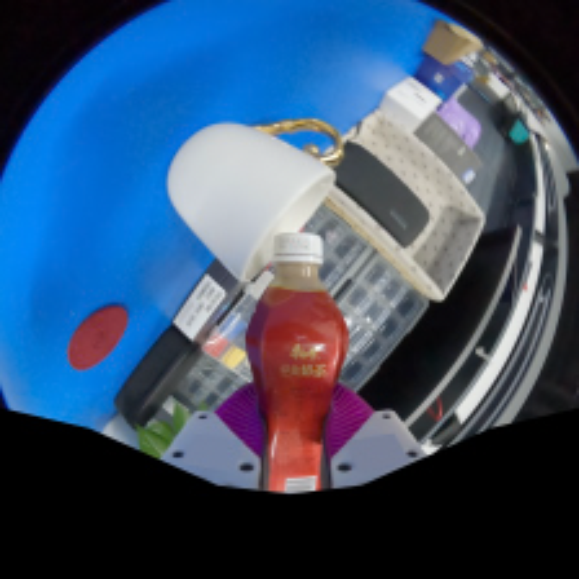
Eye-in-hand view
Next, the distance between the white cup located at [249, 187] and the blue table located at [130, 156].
distance from the white cup located at [249, 187] to the blue table located at [130, 156] is roughly 2.7 inches
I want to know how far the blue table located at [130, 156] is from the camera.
The blue table located at [130, 156] appears at a camera distance of 3.0 inches.
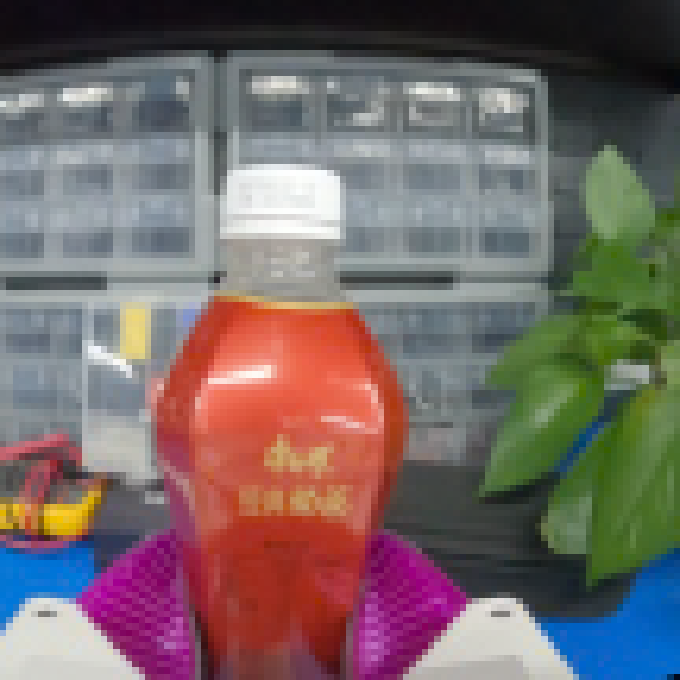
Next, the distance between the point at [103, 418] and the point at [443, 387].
distance from the point at [103, 418] to the point at [443, 387] is roughly 11.1 inches
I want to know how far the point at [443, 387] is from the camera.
The point at [443, 387] appears at a camera distance of 18.8 inches.
